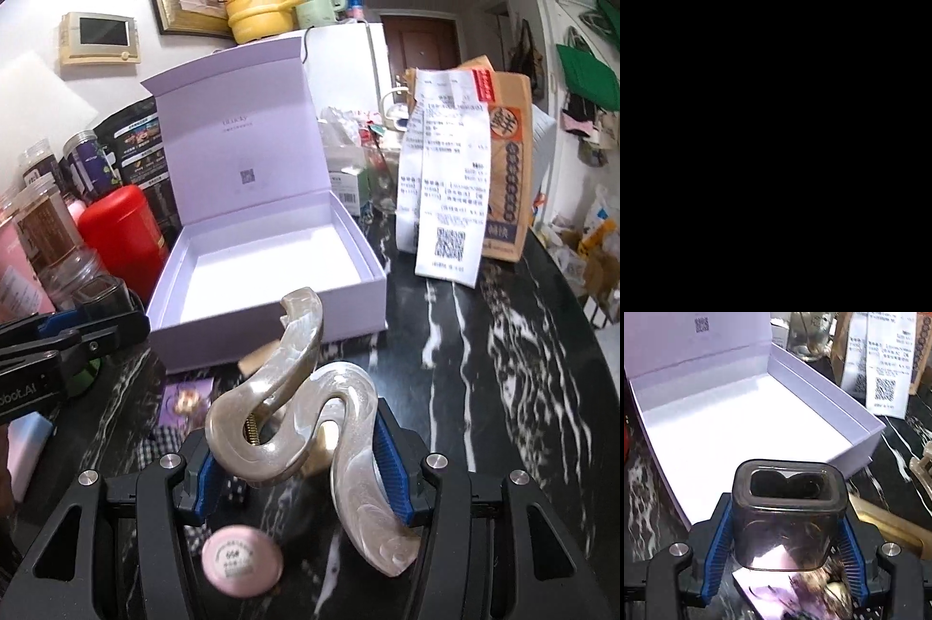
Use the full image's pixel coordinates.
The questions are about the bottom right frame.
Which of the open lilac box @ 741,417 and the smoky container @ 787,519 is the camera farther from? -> The open lilac box.
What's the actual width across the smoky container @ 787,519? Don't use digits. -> Four centimetres.
